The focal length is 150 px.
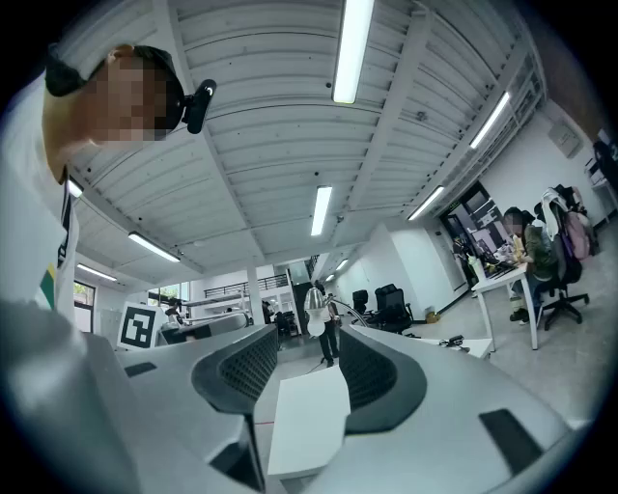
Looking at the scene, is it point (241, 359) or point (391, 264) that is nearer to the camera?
point (241, 359)

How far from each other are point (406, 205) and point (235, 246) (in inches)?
170.93

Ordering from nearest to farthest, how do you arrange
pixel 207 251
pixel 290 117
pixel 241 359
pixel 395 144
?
pixel 241 359
pixel 290 117
pixel 395 144
pixel 207 251

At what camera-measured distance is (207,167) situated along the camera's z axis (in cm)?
142.4

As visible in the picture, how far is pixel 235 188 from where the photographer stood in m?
1.86

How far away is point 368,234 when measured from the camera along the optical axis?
13.766 feet

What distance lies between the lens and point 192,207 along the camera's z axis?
1.86 meters

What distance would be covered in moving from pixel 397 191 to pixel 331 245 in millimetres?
2142

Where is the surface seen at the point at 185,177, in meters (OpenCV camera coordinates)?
(-1.505, -0.922, 1.413)

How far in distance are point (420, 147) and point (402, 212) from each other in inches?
80.51

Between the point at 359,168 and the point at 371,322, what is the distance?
3236 mm

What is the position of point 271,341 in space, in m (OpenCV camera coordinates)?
(-0.026, 0.068, 0.098)

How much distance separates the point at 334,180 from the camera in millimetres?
2203

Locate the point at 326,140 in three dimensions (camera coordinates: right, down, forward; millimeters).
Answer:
(255, -1367, 1555)

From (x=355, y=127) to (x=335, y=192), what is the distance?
3.672 feet

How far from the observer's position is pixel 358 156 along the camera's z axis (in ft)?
6.08

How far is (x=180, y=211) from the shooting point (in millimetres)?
1828

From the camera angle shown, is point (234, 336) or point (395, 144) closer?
point (234, 336)

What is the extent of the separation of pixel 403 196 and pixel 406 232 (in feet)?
3.19

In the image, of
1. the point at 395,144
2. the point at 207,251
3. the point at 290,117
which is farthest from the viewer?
the point at 207,251

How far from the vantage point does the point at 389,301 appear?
2.53 metres

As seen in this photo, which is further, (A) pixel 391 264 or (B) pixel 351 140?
(A) pixel 391 264

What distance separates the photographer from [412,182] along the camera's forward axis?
101.07 inches
